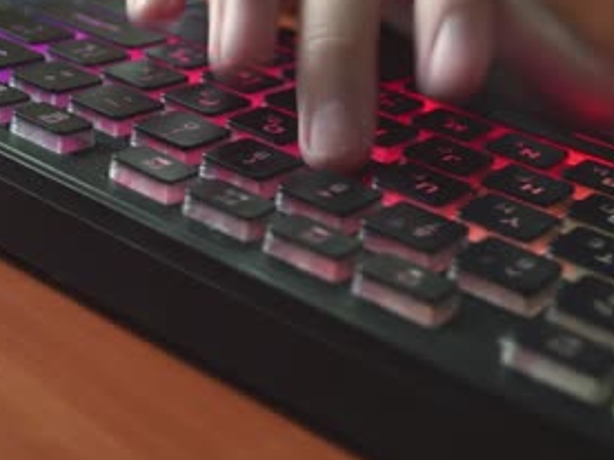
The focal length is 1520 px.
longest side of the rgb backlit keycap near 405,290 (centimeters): 1.5
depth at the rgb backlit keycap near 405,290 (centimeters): 22.1
